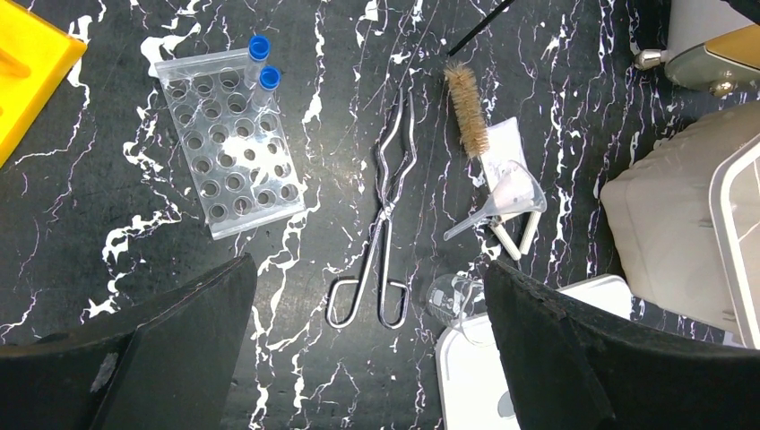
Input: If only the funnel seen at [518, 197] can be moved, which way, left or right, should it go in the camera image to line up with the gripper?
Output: Left.
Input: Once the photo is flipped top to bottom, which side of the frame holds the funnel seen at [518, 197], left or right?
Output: Right.
